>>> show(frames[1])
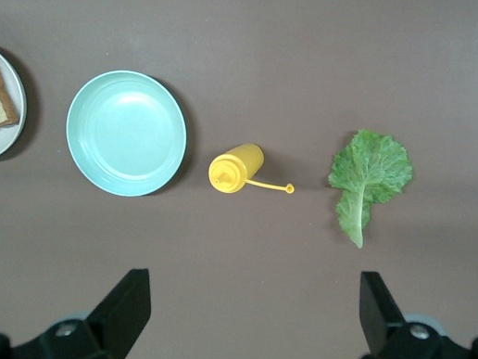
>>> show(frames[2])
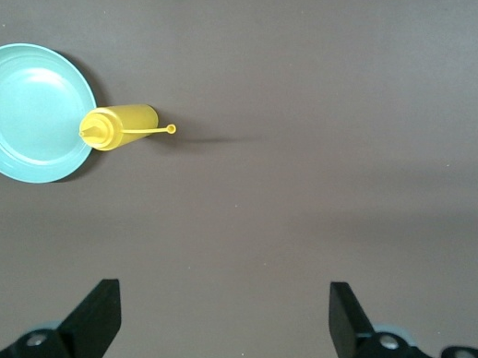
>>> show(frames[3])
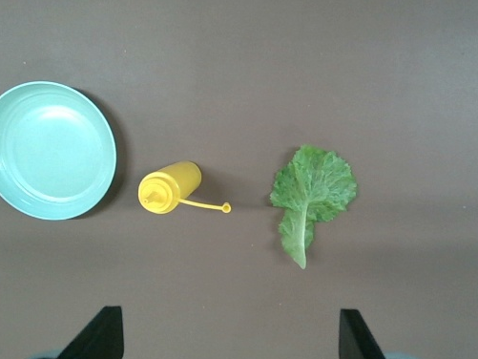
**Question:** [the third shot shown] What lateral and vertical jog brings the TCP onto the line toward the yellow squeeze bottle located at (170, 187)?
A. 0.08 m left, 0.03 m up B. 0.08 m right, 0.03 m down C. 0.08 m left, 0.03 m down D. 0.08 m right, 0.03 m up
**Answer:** A. 0.08 m left, 0.03 m up

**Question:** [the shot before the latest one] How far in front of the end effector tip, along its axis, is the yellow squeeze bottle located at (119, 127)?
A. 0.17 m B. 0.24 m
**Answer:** B. 0.24 m

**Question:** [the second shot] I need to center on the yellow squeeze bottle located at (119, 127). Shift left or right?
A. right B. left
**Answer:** B. left

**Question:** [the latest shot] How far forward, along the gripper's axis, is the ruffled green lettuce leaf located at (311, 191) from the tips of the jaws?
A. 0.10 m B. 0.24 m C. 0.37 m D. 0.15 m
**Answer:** C. 0.37 m

